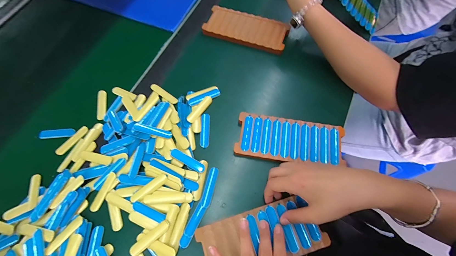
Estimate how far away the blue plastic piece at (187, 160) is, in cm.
33.4
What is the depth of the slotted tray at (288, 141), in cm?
34.6
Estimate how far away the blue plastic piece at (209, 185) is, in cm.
32.8
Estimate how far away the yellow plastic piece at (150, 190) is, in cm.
31.8
